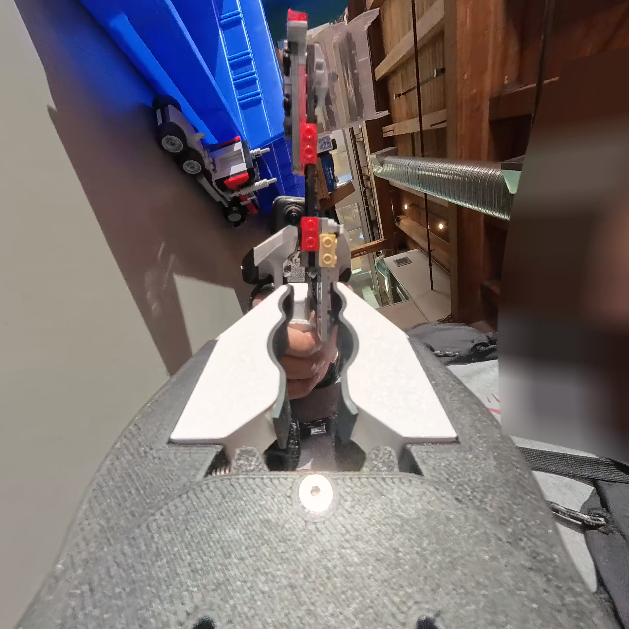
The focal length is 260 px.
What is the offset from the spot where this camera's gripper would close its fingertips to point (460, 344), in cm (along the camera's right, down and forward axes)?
(20.2, 5.8, 21.3)

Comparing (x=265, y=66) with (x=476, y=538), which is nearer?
(x=476, y=538)

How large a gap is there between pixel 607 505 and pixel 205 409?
27.3 centimetres

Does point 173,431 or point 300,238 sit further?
point 300,238

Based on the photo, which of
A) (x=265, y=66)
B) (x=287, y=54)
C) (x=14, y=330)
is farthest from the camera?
(x=265, y=66)

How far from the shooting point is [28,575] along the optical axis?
75mm

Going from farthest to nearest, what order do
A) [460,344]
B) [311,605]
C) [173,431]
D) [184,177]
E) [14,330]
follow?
[460,344], [184,177], [14,330], [173,431], [311,605]

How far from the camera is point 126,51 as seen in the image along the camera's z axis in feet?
0.609

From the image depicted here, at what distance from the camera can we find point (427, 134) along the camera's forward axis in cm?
486.2

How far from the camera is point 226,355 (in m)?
0.088

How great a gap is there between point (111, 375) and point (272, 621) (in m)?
0.116

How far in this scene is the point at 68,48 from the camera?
0.141 metres

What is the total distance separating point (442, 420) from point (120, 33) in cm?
28.3

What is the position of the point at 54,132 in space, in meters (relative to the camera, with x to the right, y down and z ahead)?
(-0.118, -0.082, 0.119)

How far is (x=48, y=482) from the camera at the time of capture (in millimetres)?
85

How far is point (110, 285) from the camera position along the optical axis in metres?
0.128

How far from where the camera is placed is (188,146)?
8.64 inches

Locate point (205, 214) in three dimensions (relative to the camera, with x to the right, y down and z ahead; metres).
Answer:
(-0.105, -0.096, 0.255)

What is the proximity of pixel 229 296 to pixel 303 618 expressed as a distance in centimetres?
24.6

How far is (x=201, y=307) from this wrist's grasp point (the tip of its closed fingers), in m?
0.103

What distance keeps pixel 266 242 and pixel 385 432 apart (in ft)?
0.436

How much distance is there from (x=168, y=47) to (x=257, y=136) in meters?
0.119

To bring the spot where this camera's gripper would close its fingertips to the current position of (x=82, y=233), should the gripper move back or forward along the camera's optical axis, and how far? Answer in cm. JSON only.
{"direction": "back", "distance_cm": 3.2}

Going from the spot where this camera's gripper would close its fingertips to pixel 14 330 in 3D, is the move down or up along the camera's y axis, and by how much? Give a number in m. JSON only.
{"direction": "down", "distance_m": 0.021}

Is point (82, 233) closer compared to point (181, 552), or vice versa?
point (181, 552)

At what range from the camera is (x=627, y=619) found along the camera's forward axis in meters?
0.148

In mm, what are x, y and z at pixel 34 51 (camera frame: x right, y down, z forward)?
(-127, -120, 120)
